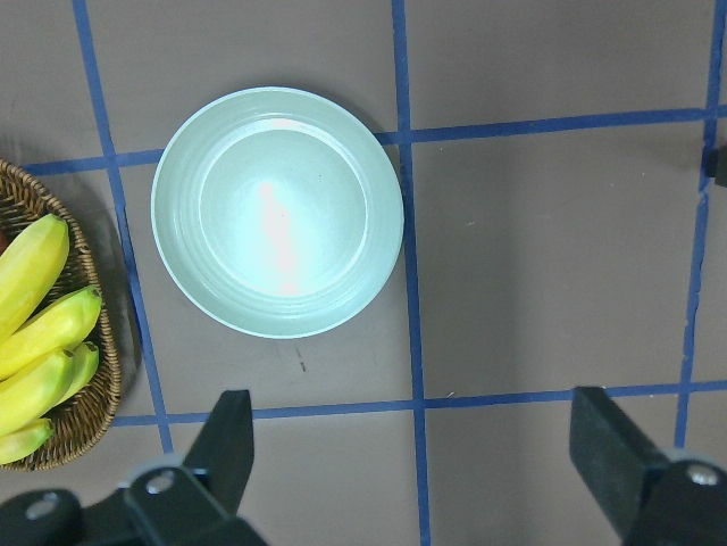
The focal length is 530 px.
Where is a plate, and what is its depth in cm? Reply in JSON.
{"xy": [278, 211], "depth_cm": 42.7}
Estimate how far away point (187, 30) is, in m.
0.40
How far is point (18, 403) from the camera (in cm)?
39.7
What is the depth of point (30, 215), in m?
0.43
